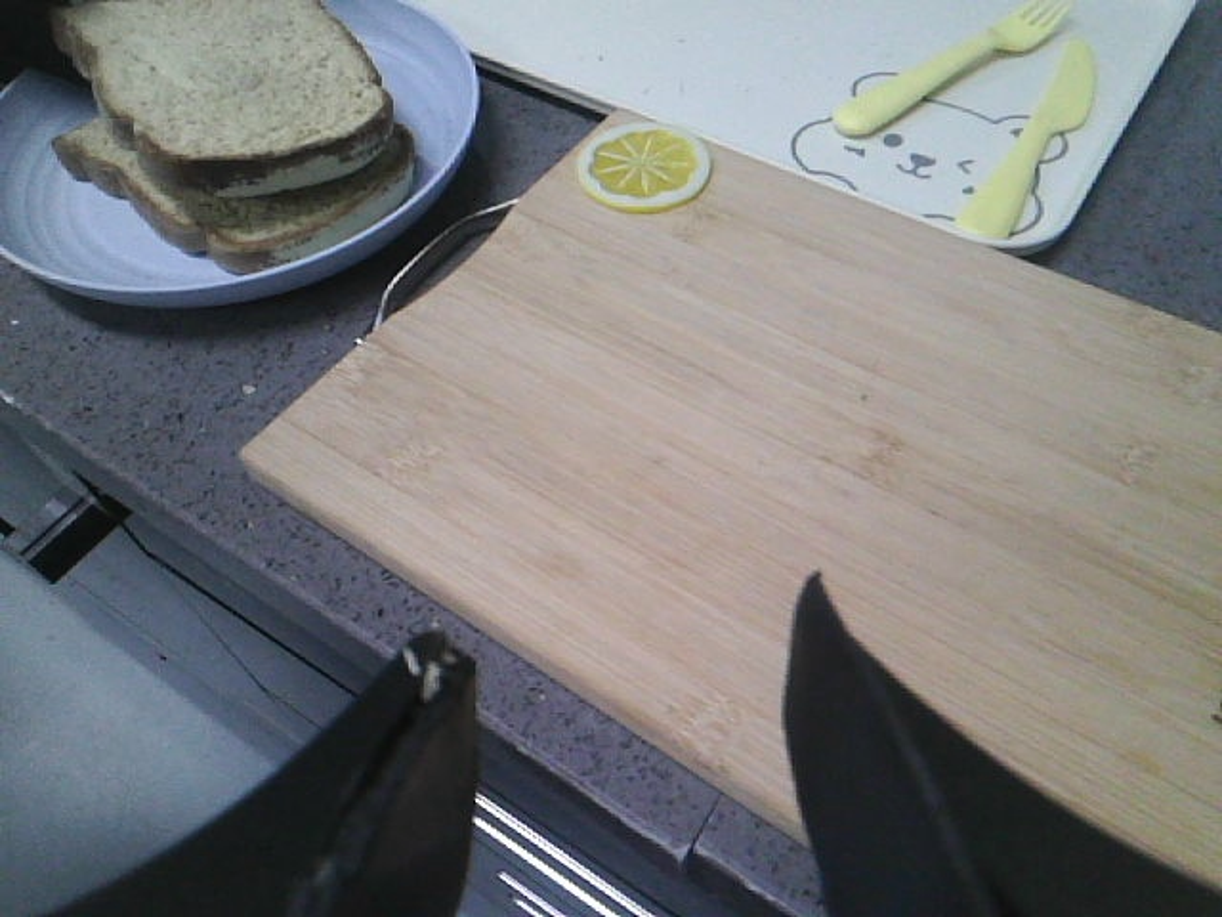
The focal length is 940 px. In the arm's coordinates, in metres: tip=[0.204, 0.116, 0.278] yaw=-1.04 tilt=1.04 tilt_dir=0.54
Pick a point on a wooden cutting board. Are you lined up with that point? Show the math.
Wooden cutting board: at (638, 421)
Spot straight below the gripper: below the image
Offset right in the image ≈ 0.004 m
Offset up in the image ≈ 0.166 m
Image right, in the arm's axes = (cos(yaw), sin(yaw)) = (cos(-1.04), sin(-1.04)) = (0.506, -0.862)
Image up, in the arm's axes = (-sin(yaw), cos(yaw)) = (0.862, 0.506)
Move = offset right * image right + offset up * image up = 0.004 * (0.506, -0.862) + 0.166 * (0.862, 0.506) = (0.145, 0.081) m
New position = tip + move = (0.204, 0.116) + (0.145, 0.081) = (0.349, 0.197) m
Length of the move = sqrt(0.145^2 + 0.081^2) = 0.166 m
Lined up (within 0.02 m)? 0.166 >= 0.02, so no
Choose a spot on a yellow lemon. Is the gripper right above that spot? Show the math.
Yellow lemon: at (642, 167)
Spot straight below the gripper: below the image
Offset right in the image ≈ 0.010 m
Offset up in the image ≈ 0.300 m
Image right, in the arm's axes = (cos(yaw), sin(yaw)) = (cos(-1.04), sin(-1.04)) = (0.506, -0.862)
Image up, in the arm's axes = (-sin(yaw), cos(yaw)) = (0.862, 0.506)
Move = offset right * image right + offset up * image up = 0.010 * (0.506, -0.862) + 0.300 * (0.862, 0.506) = (0.264, 0.143) m
New position = tip + move = (0.204, 0.116) + (0.264, 0.143) = (0.468, 0.259) m
Length of the move = sqrt(0.264^2 + 0.143^2) = 0.300 m
Lined up (within 0.02 m)? 0.300 >= 0.02, so no
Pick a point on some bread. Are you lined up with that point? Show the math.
Bread: at (239, 96)
Spot straight below the gripper: below the image
Offset right in the image ≈ -0.153 m
Offset up in the image ≈ 0.302 m
Image right, in the arm's axes = (cos(yaw), sin(yaw)) = (cos(-1.04), sin(-1.04)) = (0.506, -0.862)
Image up, in the arm's axes = (-sin(yaw), cos(yaw)) = (0.862, 0.506)
Move = offset right * image right + offset up * image up = -0.153 * (0.506, -0.862) + 0.302 * (0.862, 0.506) = (0.183, 0.285) m
New position = tip + move = (0.204, 0.116) + (0.183, 0.285) = (0.387, 0.401) m
Length of the move = sqrt(0.183^2 + 0.285^2) = 0.339 m
Lined up (within 0.02 m)? 0.339 >= 0.02, so no
